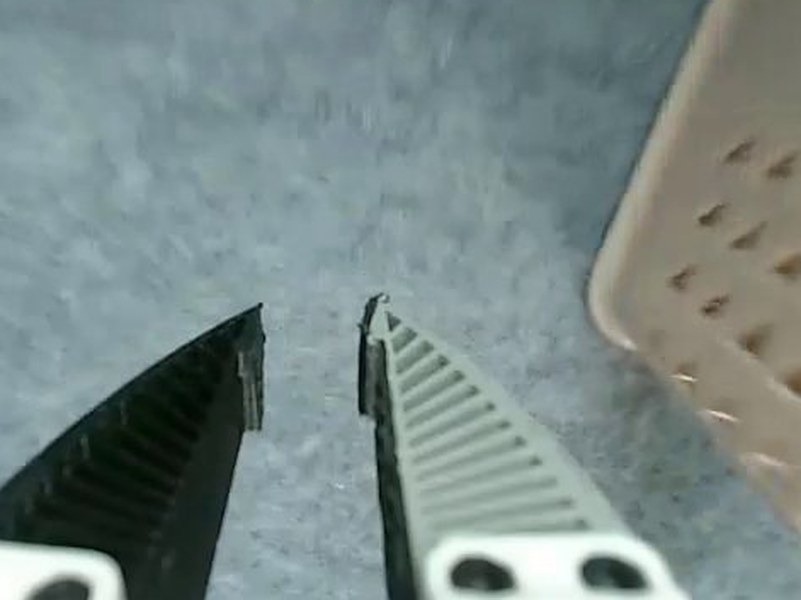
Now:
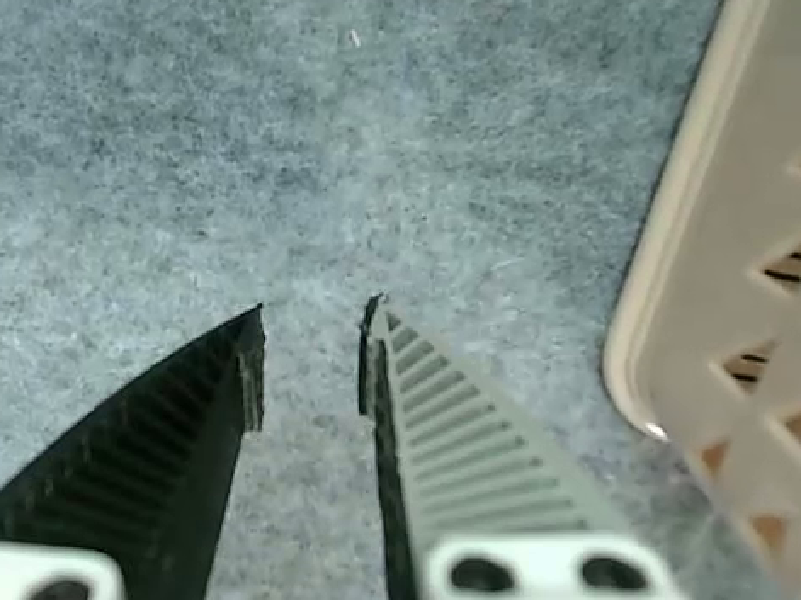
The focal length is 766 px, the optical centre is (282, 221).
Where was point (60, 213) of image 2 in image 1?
[224, 156]
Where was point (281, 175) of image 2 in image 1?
[380, 142]
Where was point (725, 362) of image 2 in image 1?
[667, 279]
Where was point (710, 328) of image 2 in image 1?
[660, 259]
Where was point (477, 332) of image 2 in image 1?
[502, 262]
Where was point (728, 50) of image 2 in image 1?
[688, 81]
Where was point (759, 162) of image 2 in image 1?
[699, 154]
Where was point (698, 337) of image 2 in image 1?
[652, 266]
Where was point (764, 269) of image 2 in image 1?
[696, 219]
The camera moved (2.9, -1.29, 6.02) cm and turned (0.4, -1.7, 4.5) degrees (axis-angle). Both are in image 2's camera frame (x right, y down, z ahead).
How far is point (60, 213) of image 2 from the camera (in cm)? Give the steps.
Same point in image 1: (224, 156)
Lens distortion: small
Without the rotation = (224, 156) rotated by (-0.4, 1.7, -4.5) degrees = (242, 165)
Shift in x = 242 - 60 = 182 px
Pixels from centre = 242 - 282 = -40 px
Depth = (focal length * move right - pixels from centre * move ahead) / shift = (766 * 2.9 - (-40) * 6.02) / 182 = (2221.4 - (-240.8)) / 182 = 2462.2 / 182 = 13.5 cm
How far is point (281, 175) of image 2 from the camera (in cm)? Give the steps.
Same point in image 1: (380, 142)
Lens distortion: small
Without the rotation = (380, 142) rotated by (-0.4, 1.7, -4.5) degrees = (397, 139)
Shift in x = 397 - 281 = 116 px
Pixels from centre = 397 - 282 = 115 px
Depth = (focal length * move right - pixels from centre * move ahead) / shift = (766 * 2.9 - 115 * 6.02) / 116 = (2221.4 - 692.3) / 116 = 1529.1 / 116 = 13.2 cm
